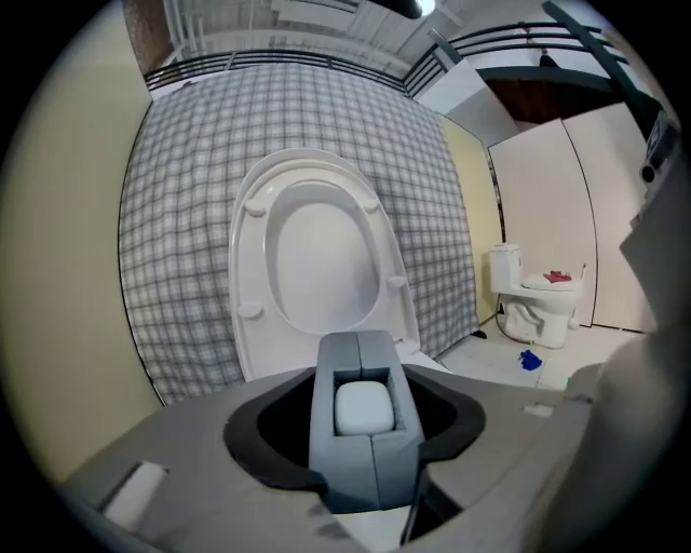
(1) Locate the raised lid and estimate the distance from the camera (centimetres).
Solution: 315,254, 35.7 cm
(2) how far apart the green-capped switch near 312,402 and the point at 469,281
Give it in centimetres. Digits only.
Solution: can't see any green-capped switch
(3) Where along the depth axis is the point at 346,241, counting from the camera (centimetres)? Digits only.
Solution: 38.0
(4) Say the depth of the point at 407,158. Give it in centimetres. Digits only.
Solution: 70.1
